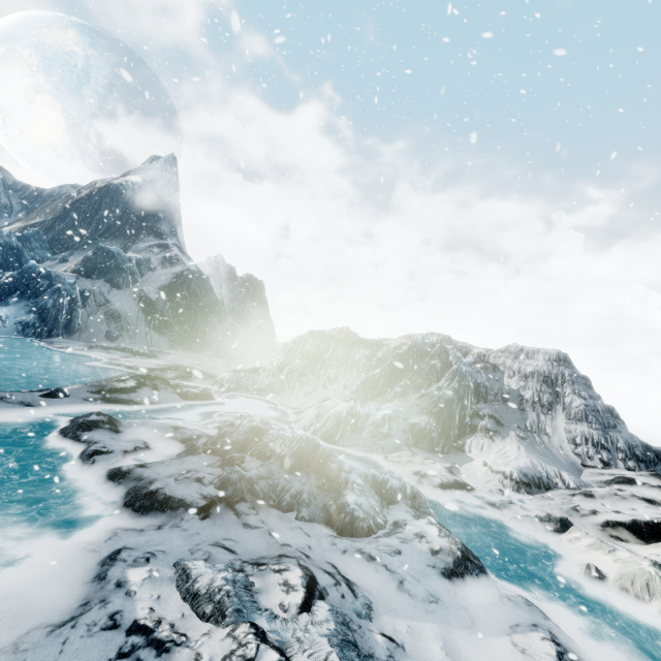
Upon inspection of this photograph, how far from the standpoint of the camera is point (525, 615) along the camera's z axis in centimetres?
465

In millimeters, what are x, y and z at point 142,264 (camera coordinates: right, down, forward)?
(-23187, -8068, 40656)

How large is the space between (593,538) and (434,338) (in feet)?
52.7

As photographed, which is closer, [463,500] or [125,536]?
[125,536]

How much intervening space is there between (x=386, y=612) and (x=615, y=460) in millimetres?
13720

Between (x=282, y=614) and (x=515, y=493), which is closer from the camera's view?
(x=282, y=614)

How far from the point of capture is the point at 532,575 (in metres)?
6.30

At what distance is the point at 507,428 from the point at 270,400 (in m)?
11.9

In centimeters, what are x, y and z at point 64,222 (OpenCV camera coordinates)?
(-3717, -1508, 4619)

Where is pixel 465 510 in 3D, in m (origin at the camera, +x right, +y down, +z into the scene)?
(3.45, 4.61, 8.45)

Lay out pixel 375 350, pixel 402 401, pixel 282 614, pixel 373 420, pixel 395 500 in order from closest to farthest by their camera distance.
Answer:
pixel 282 614
pixel 395 500
pixel 373 420
pixel 402 401
pixel 375 350

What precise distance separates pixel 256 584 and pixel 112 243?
54957mm

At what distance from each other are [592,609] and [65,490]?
30.9 ft

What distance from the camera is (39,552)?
428 centimetres

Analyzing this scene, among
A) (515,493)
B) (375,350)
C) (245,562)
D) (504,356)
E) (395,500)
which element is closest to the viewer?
(245,562)

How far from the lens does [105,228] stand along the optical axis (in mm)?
48750

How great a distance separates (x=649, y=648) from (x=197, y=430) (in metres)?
10.0

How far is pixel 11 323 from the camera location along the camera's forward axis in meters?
24.7

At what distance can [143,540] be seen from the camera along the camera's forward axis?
4.56 metres

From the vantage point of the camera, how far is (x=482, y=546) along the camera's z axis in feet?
23.2

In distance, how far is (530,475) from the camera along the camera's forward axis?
35.4ft

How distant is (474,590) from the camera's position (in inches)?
202

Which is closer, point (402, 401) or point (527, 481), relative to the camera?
point (527, 481)
